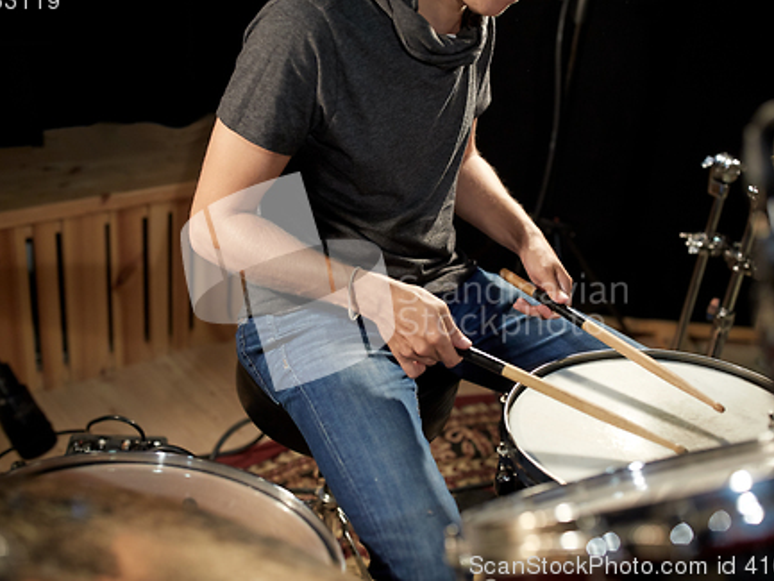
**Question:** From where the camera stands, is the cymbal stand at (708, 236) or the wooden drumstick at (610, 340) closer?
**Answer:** The wooden drumstick

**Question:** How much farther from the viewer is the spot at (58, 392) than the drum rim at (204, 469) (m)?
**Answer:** ~1.20 meters

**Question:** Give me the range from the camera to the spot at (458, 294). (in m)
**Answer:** ~1.68 meters

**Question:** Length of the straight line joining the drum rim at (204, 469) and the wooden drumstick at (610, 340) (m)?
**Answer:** ~0.59 meters

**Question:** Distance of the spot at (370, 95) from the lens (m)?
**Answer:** ~1.49 meters

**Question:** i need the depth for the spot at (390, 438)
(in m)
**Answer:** ~1.32 meters

